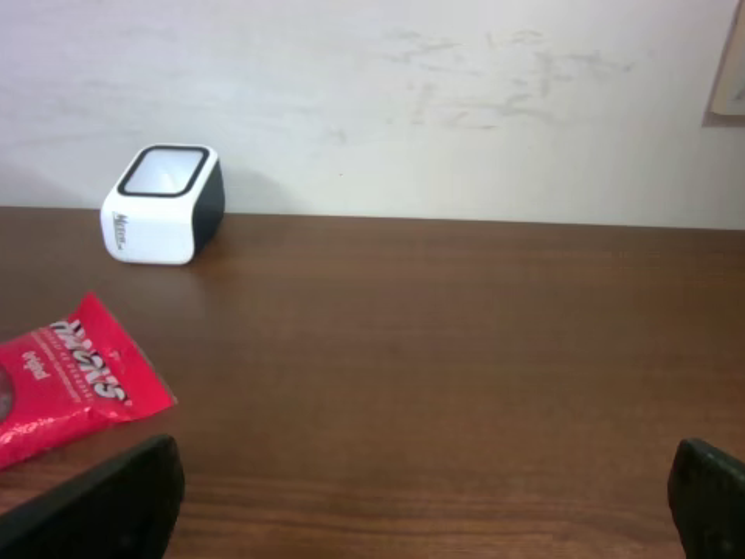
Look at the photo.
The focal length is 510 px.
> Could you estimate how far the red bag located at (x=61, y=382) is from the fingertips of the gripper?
The straight-line distance between the gripper tips and the red bag located at (x=61, y=382) is 31.3 centimeters.
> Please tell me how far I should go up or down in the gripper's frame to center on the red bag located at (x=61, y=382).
For the arm to point straight at the red bag located at (x=61, y=382), its up/down shift in the gripper's frame is 11.7 centimeters down.
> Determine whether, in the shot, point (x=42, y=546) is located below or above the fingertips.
Point (x=42, y=546) appears below the fingertips in the shot.
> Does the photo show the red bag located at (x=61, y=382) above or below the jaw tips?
The red bag located at (x=61, y=382) appears above the jaw tips in the photo.
